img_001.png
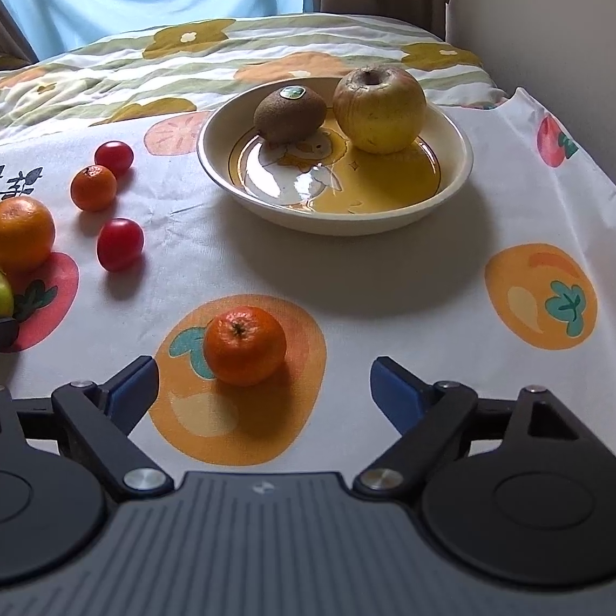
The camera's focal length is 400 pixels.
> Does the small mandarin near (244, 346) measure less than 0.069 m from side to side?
yes
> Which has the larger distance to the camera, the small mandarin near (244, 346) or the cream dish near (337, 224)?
the cream dish
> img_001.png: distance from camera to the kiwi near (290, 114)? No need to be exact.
0.29 m
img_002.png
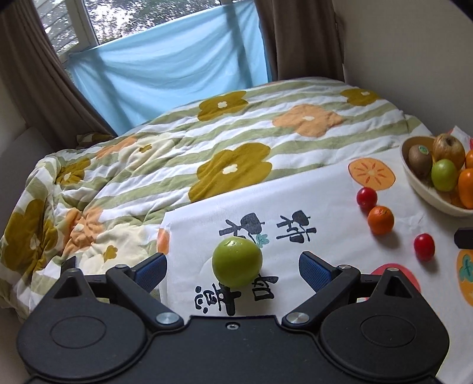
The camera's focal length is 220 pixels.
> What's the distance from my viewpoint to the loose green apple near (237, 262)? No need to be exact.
0.22 m
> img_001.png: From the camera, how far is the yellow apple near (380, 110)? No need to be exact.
0.25 m
